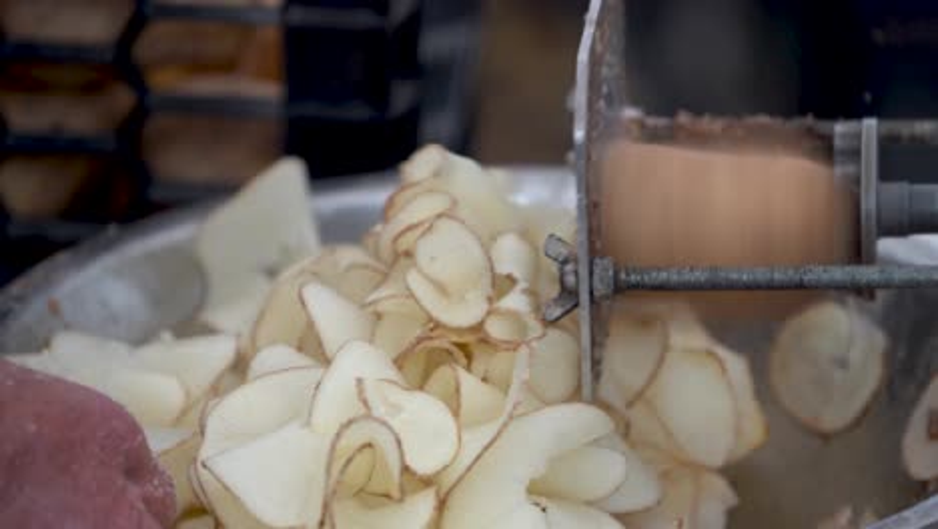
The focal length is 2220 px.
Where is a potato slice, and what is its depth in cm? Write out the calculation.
Pixel: (255, 243)
Endpoints: (209, 323), (299, 159)
Span in the image = √((299 - 209)² + (323 - 159)²) = 187 px
Real span ≈ 6.5 cm
Depth = focal length × real span / span in the image = 2220 × 6.5 / 187 = 77.2 cm
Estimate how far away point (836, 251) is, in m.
0.652
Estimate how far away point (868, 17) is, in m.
0.963
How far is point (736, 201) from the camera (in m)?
0.651
